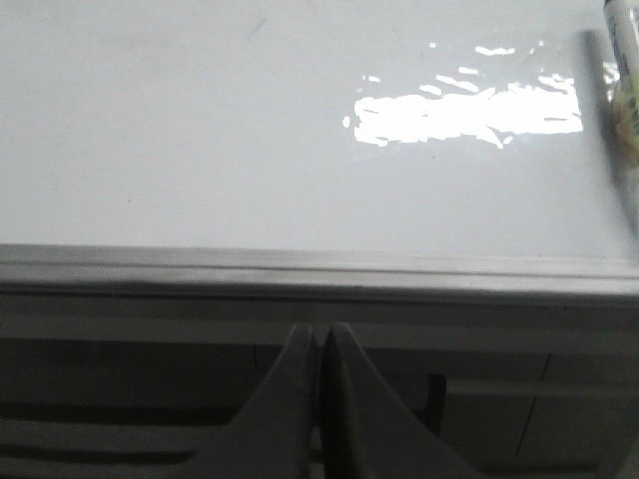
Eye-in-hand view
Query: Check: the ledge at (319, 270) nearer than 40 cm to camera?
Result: Yes.
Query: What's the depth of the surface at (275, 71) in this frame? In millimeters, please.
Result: 277 mm.
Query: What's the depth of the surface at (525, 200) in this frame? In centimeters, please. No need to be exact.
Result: 26 cm.
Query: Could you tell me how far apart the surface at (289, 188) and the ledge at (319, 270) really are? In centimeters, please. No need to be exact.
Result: 5 cm.
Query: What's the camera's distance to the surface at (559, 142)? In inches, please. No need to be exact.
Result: 10 in.
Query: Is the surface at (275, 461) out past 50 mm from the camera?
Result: Yes.
